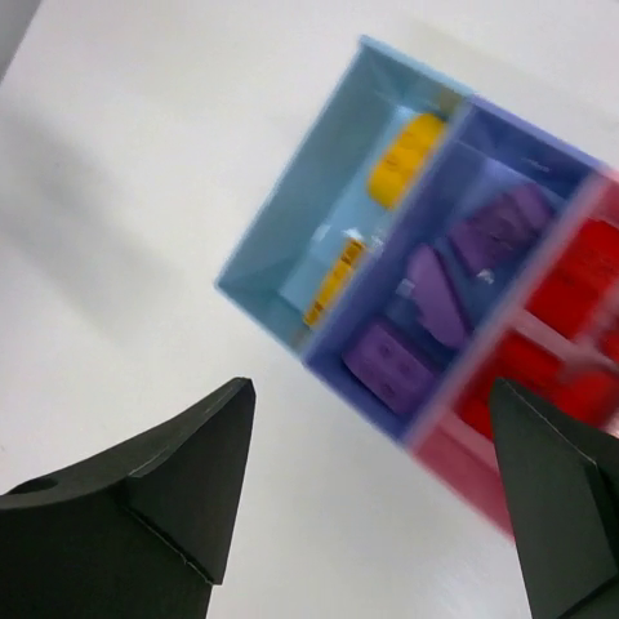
1. Horizontal centring check: should the red plastic brick at pixel [601, 250] move left or right, with the camera held still?
left
2. With the purple brick at pixel [395, 374] as reference, answer right or left: where is the red plastic brick at pixel [601, 250] in the image?
right
3. If the gripper fingers can only open to 1.3 cm, is the red plastic brick at pixel [601, 250] too wide to fit between them?
yes
4. Is the red plastic brick at pixel [601, 250] down or up from the purple brick at pixel [395, 374] as it appears in the image?
up
